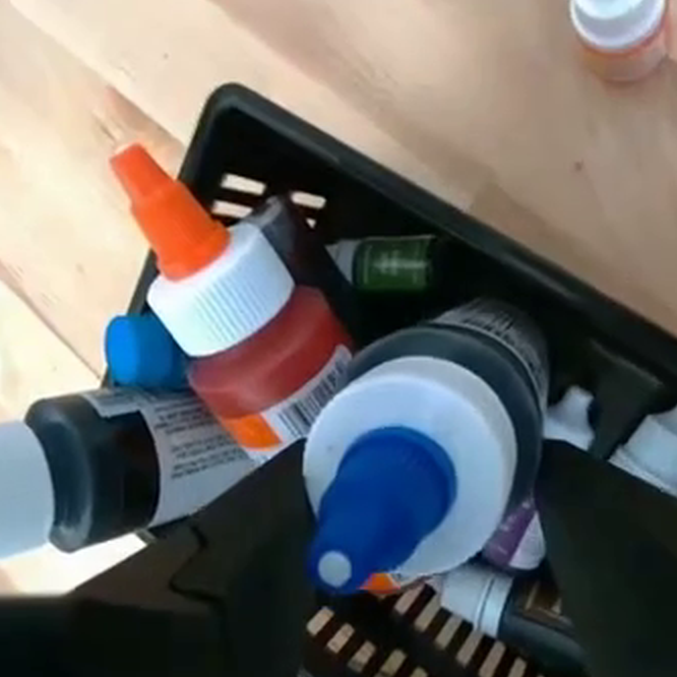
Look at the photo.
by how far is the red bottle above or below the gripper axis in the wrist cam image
up by 1.6 centimeters
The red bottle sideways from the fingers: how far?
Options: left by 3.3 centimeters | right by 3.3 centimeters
left by 3.3 centimeters
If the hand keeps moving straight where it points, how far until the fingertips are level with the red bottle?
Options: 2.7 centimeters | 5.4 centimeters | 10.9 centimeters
2.7 centimeters
